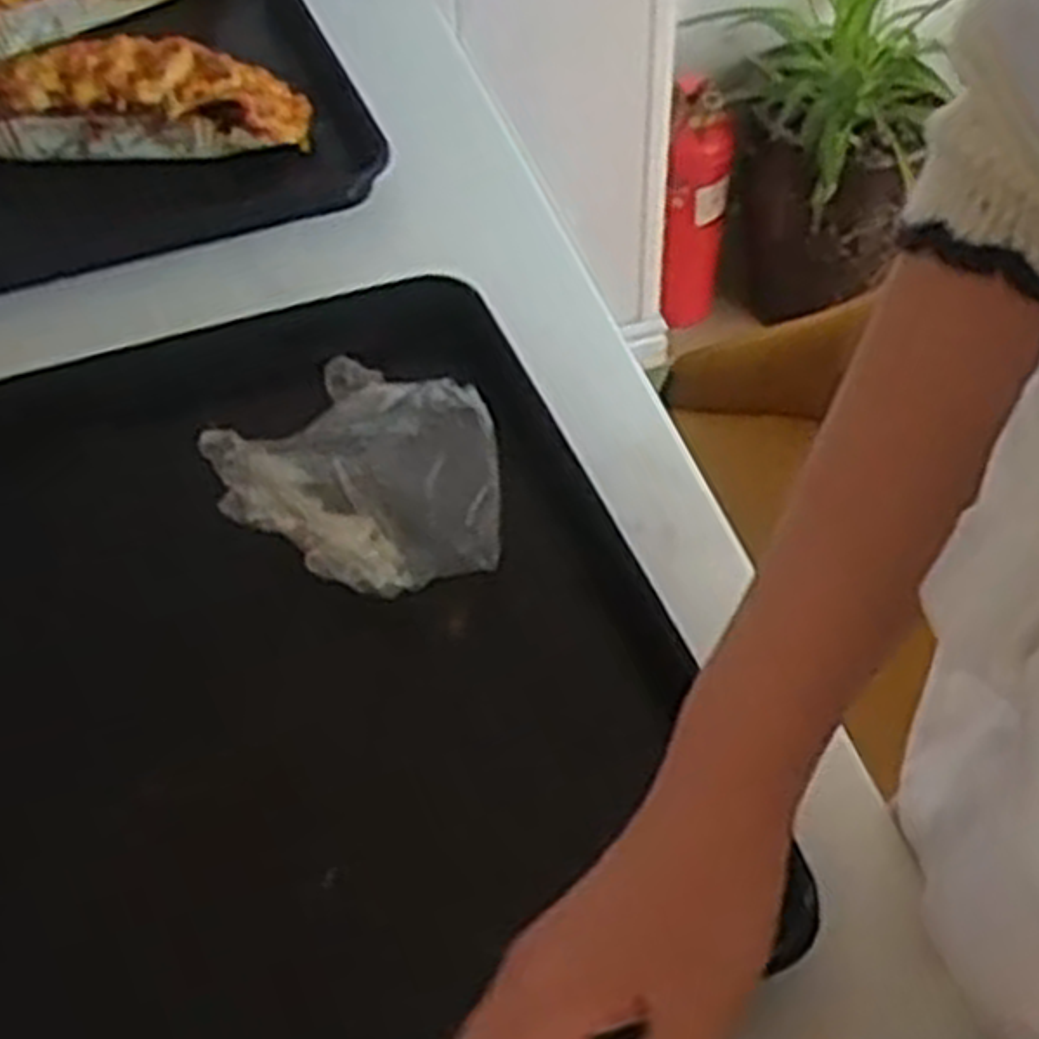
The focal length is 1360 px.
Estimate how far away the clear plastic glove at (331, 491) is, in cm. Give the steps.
Endpoints: (199, 450), (499, 452)
Physical span ≈ 13.5 cm
Span in the image = √((499 - 199)² + (452 - 450)²) = 300 px
Distance = focal length · physical span / span in the image = 1360 · 13.5 / 300 = 61.2 cm
